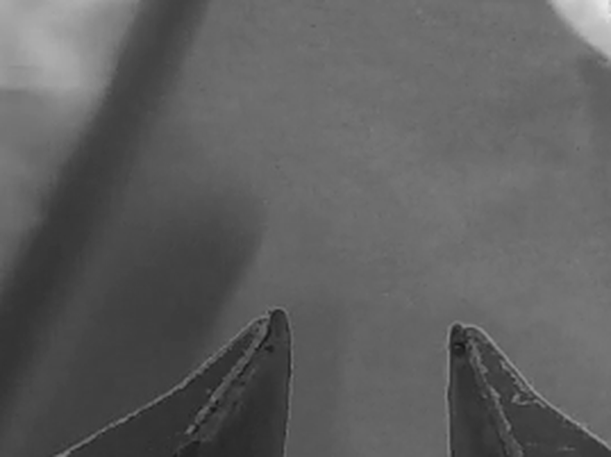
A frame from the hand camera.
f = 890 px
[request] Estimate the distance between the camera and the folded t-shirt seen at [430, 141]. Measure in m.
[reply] 0.249
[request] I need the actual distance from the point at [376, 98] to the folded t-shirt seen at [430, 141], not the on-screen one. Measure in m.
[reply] 0.021
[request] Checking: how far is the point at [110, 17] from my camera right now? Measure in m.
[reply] 0.222
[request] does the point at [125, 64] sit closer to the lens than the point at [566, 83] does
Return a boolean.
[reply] true
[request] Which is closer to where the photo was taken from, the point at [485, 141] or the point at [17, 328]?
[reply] point at [17, 328]
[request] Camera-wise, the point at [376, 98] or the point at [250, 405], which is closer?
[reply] point at [250, 405]
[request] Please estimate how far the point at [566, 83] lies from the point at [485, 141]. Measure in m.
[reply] 0.039
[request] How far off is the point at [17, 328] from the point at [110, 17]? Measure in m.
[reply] 0.077
